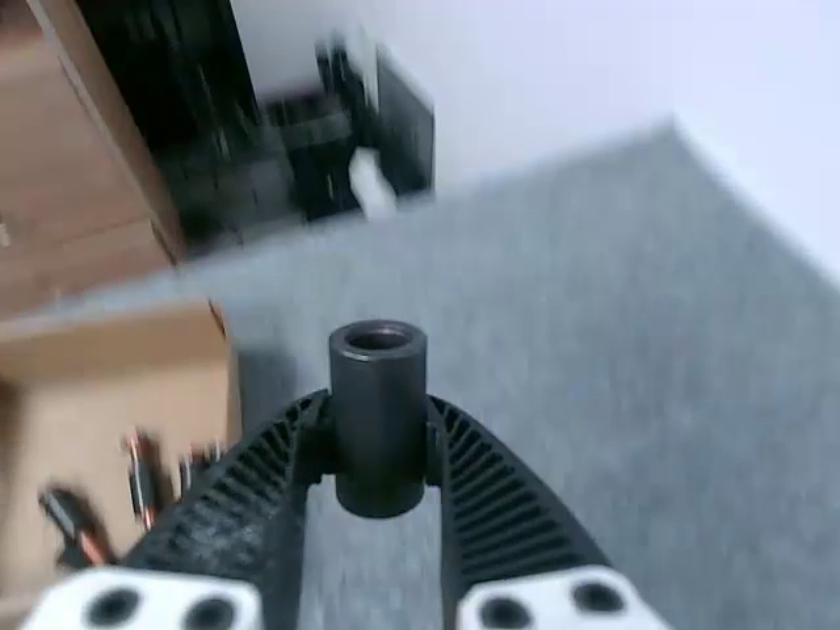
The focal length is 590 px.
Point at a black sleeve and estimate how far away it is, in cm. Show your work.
Pixel: (378, 381)
Endpoints: (378, 319), (378, 517)
Size in pixels = 517 - 319 = 198 px
Real size: about 4.2 cm
Distance from the camera = focal length * real size / size in pixels = 590 * 4.2 / 198 = 12.5 cm
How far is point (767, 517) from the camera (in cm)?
36.2
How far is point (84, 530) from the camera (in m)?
0.372
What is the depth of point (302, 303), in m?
0.470
